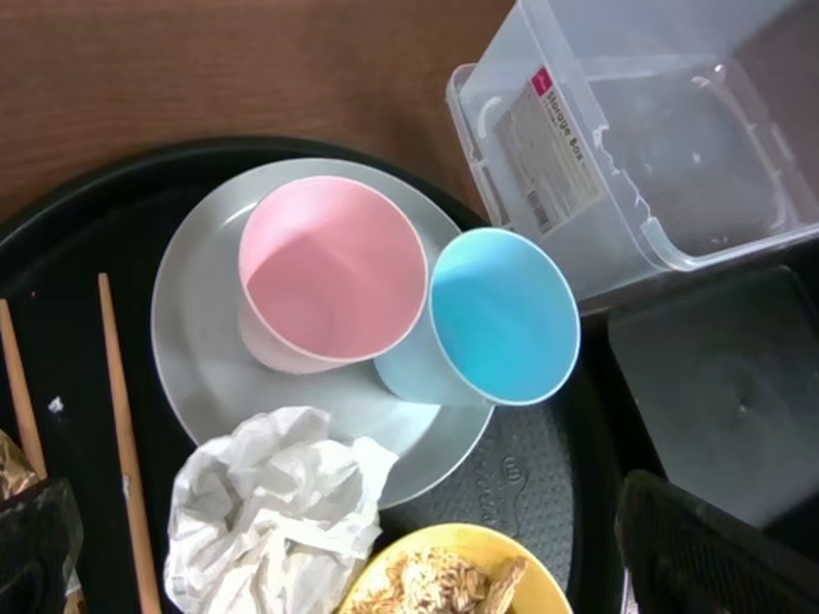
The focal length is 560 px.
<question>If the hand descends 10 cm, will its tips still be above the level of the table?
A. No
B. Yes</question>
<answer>B</answer>
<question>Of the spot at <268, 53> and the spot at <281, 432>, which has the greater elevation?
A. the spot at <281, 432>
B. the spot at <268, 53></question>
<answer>A</answer>
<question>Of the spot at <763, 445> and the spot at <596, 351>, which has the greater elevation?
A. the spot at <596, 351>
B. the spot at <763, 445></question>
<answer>A</answer>
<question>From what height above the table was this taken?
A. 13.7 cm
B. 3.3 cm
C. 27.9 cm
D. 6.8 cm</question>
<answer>C</answer>
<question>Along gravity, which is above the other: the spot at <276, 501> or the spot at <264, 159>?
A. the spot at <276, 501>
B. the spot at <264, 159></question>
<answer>A</answer>
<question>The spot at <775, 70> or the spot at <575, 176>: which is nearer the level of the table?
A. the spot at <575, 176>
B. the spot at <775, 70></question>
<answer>B</answer>
